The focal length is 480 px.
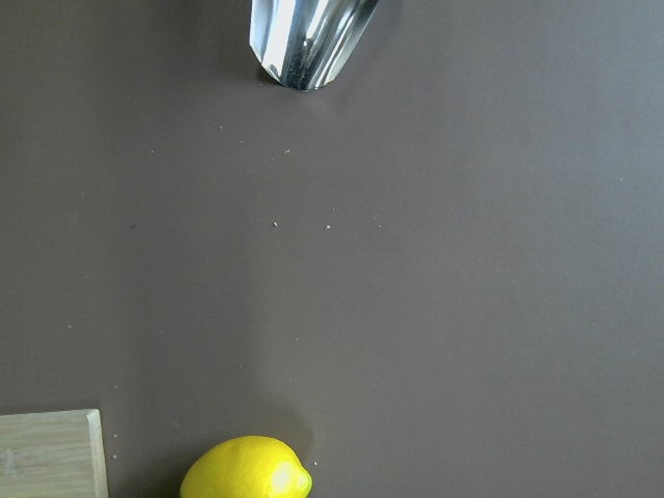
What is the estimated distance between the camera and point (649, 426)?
0.361 meters

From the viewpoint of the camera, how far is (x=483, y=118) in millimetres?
359

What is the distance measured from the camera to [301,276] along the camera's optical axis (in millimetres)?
361

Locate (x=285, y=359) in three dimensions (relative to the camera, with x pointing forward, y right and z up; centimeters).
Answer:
(36.2, -3.6, -8.5)

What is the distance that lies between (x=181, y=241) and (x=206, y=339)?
0.252 ft

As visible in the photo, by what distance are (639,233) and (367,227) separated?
0.204 meters

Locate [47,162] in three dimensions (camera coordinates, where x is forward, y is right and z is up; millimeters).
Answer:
(361, -216, 64)

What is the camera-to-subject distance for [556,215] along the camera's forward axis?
1.181ft

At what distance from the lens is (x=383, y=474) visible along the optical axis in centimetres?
36.3

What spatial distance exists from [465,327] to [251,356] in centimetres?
16.3

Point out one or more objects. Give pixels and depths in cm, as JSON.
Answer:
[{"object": "shiny metal scoop", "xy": [308, 43], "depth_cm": 34.0}, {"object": "yellow lemon", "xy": [250, 472], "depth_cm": 31.5}]

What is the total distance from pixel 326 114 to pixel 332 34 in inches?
2.17

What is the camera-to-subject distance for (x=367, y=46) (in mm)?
360

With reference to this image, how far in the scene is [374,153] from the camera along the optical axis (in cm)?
36.0

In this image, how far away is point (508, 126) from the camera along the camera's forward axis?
35.9 cm
